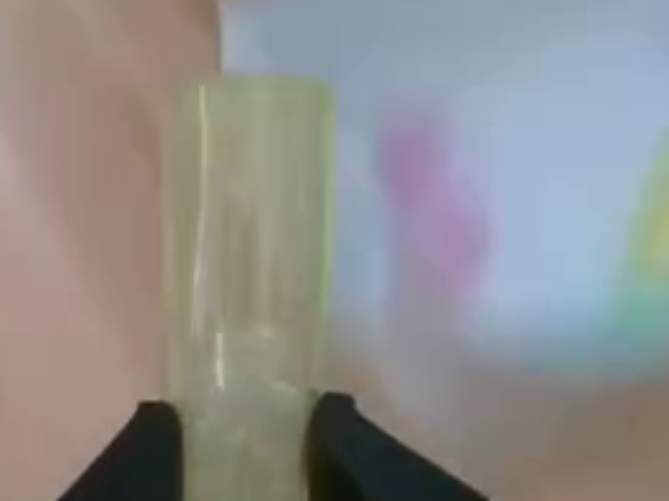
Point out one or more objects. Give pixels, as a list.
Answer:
- pale yellow-green medicine bottle [249,262]

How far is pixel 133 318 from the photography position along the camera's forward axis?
0.253 metres

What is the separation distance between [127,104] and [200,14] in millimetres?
56

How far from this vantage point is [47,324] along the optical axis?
0.250 meters

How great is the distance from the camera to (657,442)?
242mm

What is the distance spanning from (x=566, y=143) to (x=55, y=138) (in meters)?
0.175

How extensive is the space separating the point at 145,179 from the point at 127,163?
0.011 metres

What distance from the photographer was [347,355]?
250 millimetres

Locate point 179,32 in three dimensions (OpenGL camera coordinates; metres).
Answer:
(-0.063, 0.087, -0.333)

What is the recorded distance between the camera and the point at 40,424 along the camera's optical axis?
0.230 m

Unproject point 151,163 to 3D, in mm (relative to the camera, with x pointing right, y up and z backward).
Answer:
(-65, 31, -291)

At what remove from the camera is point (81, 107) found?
30.7 cm

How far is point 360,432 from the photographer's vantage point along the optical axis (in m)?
0.098

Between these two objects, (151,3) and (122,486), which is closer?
(122,486)

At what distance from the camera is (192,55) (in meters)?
0.325

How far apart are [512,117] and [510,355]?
86 mm
